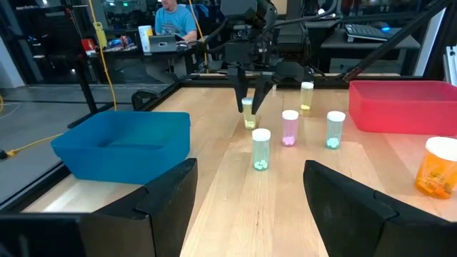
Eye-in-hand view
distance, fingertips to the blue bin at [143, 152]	9 inches.
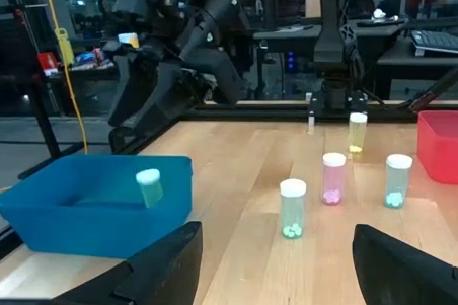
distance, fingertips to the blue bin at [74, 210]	11 inches.
